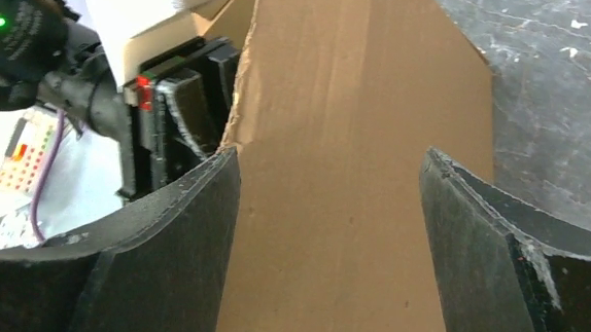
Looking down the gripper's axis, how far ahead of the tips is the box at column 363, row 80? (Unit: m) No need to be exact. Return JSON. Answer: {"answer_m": 0.06}
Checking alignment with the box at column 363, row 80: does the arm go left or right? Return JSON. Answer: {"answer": "right"}
